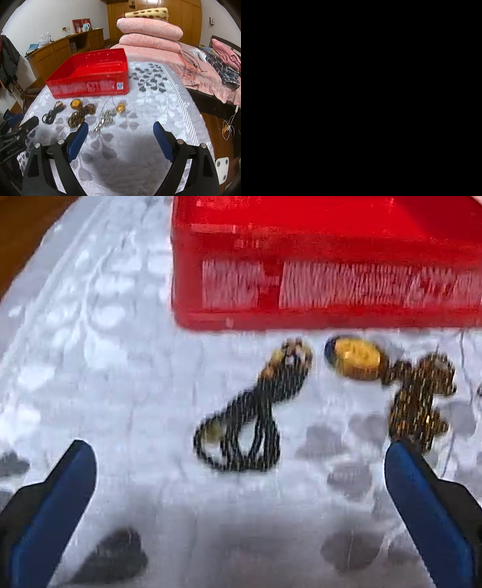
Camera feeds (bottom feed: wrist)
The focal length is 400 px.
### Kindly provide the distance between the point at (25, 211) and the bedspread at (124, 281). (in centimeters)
147.6

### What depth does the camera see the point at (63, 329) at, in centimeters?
22.6

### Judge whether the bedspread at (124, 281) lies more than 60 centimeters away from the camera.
No

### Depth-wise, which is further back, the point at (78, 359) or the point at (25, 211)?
point at (25, 211)

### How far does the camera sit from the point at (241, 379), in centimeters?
21.4

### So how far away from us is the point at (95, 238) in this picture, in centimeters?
30.1

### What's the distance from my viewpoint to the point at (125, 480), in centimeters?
16.9

